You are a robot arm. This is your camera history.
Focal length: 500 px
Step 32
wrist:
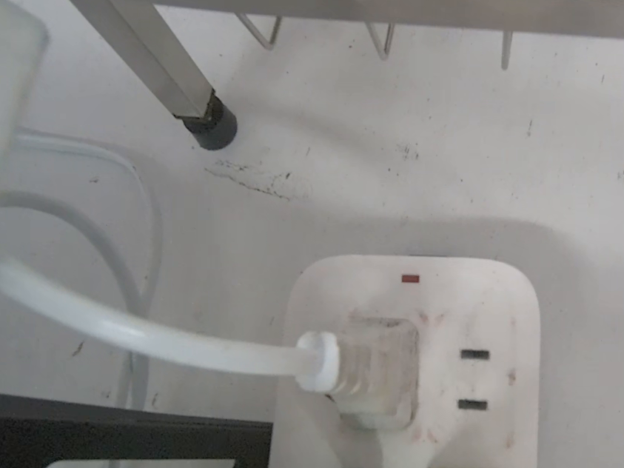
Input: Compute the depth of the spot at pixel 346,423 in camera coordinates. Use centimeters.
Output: 13.5 centimetres
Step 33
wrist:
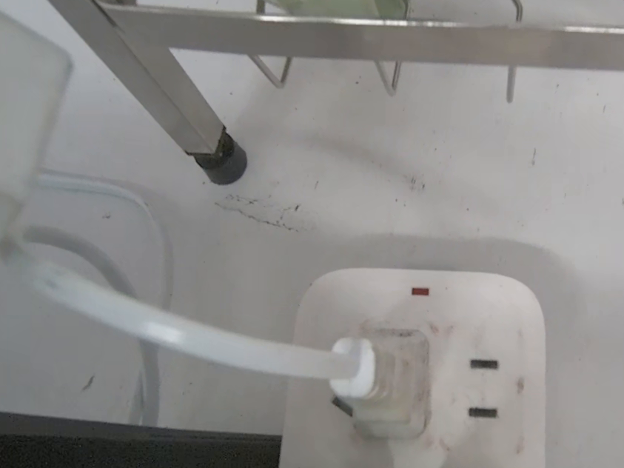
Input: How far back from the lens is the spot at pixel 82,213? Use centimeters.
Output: 21.8 centimetres
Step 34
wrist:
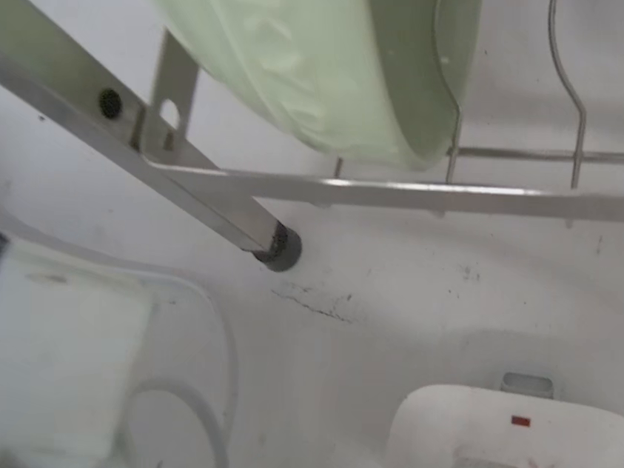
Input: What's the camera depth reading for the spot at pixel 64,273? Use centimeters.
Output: 8.3 centimetres
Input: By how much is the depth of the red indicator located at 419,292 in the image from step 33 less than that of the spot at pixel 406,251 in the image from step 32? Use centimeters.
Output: 3.3 centimetres
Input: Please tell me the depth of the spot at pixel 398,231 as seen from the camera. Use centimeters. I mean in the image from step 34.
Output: 18.7 centimetres
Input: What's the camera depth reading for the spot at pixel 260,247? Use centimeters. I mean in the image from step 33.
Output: 19.5 centimetres
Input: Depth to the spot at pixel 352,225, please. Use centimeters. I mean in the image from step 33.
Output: 18.9 centimetres
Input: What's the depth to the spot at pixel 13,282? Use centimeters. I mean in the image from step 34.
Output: 7.9 centimetres
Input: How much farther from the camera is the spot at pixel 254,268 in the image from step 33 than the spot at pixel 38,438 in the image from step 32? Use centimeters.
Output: 7.0 centimetres
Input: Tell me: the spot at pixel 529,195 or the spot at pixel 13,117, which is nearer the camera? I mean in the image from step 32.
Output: the spot at pixel 13,117
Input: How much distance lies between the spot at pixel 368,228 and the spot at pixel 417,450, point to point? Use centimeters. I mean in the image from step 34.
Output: 8.1 centimetres
